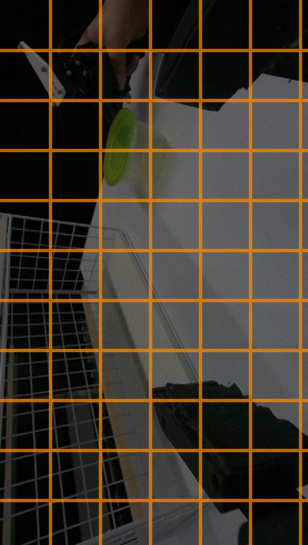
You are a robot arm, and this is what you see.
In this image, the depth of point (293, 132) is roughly 21.8 cm.
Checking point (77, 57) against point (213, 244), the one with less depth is point (213, 244).
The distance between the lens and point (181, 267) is 34.2 cm.
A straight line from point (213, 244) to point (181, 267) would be 6.2 cm long.
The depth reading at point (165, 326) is 34.5 cm.
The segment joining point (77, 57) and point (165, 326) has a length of 37.2 cm.
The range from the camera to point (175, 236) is 35.9 cm.
